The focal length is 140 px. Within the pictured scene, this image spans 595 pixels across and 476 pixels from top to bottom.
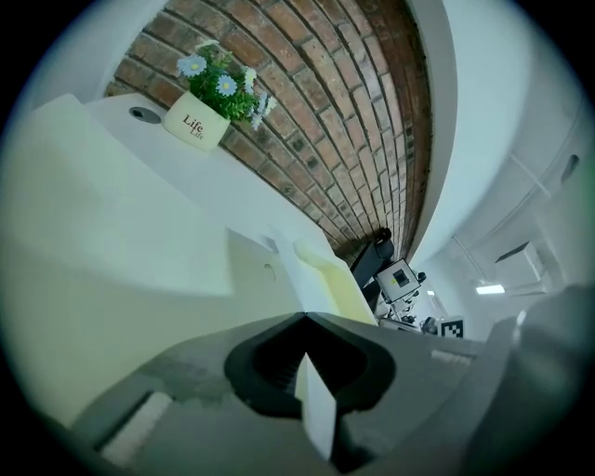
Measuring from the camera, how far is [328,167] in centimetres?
44.5

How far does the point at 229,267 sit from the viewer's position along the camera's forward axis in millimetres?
144

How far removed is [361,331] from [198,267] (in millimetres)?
141

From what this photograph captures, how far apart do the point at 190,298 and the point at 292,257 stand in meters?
0.200

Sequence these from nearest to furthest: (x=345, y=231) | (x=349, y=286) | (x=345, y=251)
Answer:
(x=349, y=286)
(x=345, y=231)
(x=345, y=251)

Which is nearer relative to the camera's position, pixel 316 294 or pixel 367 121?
pixel 316 294

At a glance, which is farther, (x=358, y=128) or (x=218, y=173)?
(x=358, y=128)

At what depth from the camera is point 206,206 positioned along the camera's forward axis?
164mm

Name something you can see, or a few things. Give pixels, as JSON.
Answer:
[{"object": "sheet", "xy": [316, 409]}]

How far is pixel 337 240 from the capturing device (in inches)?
33.71

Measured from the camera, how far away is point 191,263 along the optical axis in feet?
0.362

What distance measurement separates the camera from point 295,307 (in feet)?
0.646

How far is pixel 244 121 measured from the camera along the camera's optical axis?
26.2 centimetres

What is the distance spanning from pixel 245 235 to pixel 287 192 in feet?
1.062

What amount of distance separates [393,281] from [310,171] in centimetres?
168.9

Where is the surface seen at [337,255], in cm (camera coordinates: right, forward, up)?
(27.2, 103.7, -10.2)

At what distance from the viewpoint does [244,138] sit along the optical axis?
297mm

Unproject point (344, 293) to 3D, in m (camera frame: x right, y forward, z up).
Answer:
(0.106, 0.324, -0.127)
